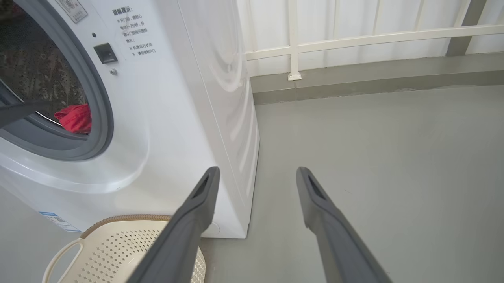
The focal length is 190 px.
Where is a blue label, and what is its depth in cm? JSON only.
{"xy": [55, 221], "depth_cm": 53.7}
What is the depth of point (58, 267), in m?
0.523
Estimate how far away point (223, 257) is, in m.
0.472
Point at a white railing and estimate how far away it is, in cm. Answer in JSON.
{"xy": [354, 41], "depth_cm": 94.4}
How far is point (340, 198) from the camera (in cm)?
53.6
